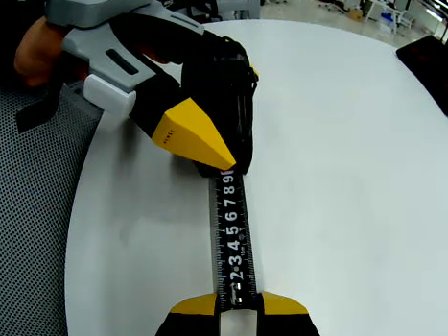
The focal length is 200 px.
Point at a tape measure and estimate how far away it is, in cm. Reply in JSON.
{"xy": [235, 279], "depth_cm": 11.0}
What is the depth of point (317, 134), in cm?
17.3
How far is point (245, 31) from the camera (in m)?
0.29
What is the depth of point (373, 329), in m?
0.10
